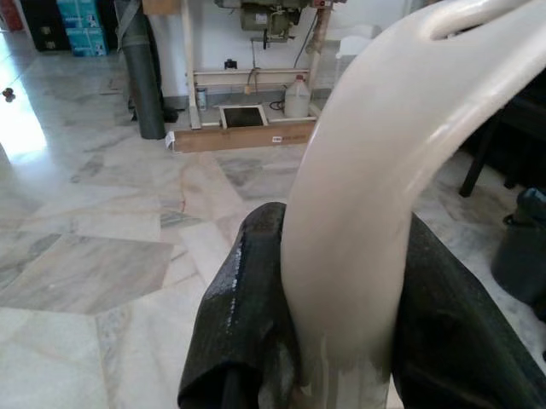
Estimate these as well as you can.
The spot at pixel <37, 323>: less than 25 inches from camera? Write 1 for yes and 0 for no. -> 0
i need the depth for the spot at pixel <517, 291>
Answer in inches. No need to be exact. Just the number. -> 41
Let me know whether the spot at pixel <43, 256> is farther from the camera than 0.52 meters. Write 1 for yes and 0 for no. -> 1
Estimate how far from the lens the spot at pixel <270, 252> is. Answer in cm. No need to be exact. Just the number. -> 6
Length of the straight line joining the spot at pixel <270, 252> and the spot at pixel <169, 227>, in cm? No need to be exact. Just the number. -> 122
